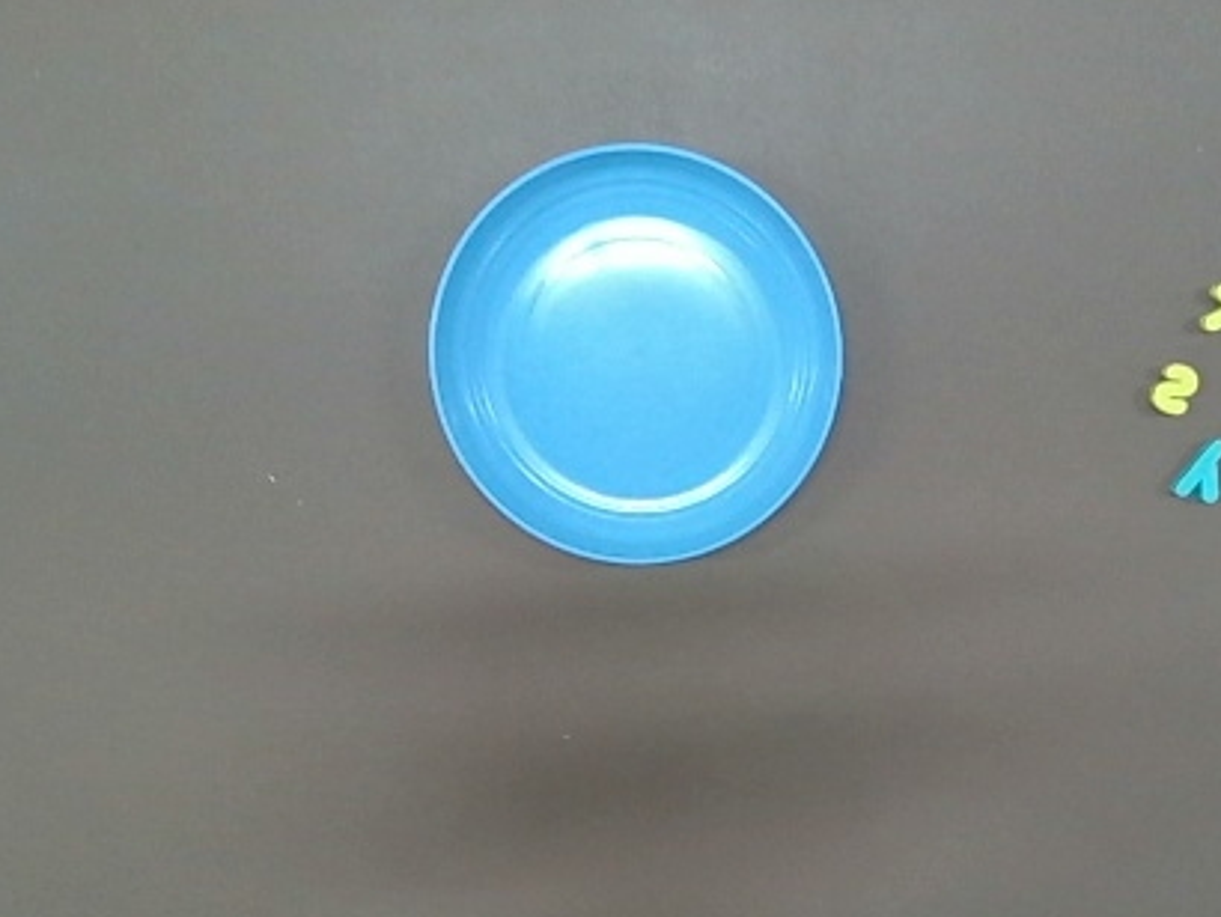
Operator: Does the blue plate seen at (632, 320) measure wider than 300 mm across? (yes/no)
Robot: No.
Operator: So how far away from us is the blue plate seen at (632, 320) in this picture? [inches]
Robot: The blue plate seen at (632, 320) sits 22.3 in from the camera.
